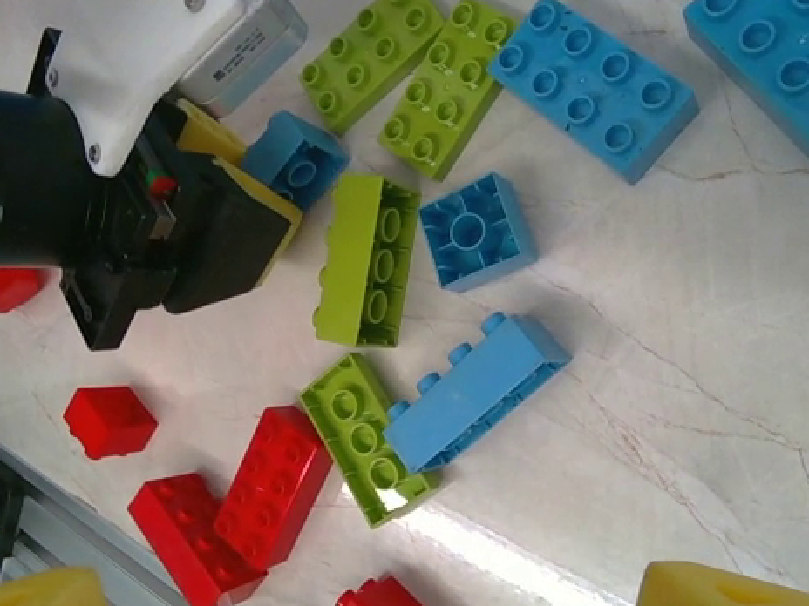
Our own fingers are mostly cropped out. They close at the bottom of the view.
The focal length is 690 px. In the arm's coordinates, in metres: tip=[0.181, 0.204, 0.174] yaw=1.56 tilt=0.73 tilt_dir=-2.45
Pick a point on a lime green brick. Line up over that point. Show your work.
Lime green brick: at (454, 91)
Spot straight below the gripper: (609, 471)
Error right in the image ≈ -0.048 m
Error up in the image ≈ 0.142 m
Image right, in the arm's axes = (cos(yaw), sin(yaw)) = (cos(1.56), sin(1.56)) = (0.011, 1.000)
Image up, in the arm's axes = (-sin(yaw), cos(yaw)) = (-1.000, 0.011)
Move = error right * image right + error up * image up = -0.048 * (0.011, 1.000) + 0.142 * (-1.000, 0.011) = (-0.143, -0.046) m
New position = tip + move = (0.181, 0.204) + (-0.143, -0.046) = (0.038, 0.158) m
Distance to move = sqrt((-0.143)^2 + (-0.046)^2) = 0.150 m
Lined up before moving (within 0.02 m)? 0.150 >= 0.02, so no
